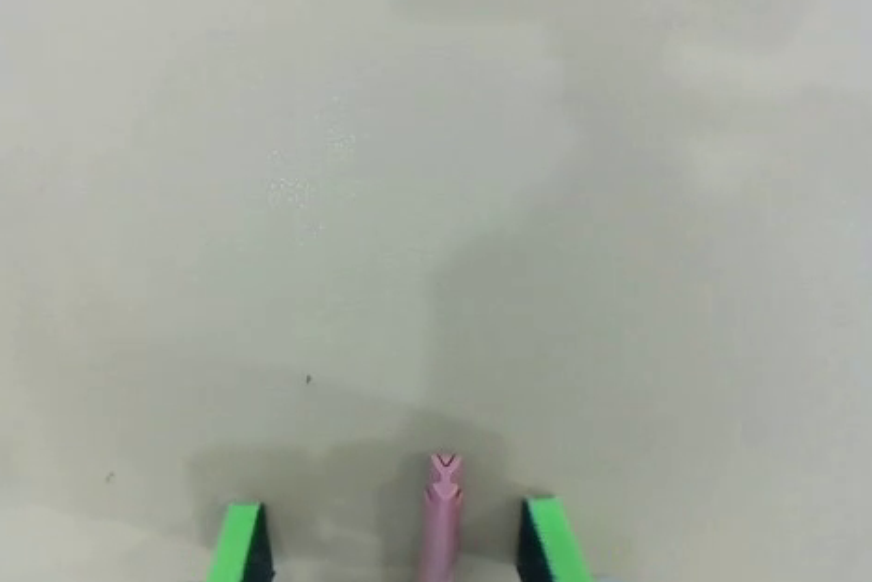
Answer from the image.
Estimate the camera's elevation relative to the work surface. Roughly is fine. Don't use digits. Thirteen centimetres
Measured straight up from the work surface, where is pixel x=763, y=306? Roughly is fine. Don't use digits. Zero centimetres
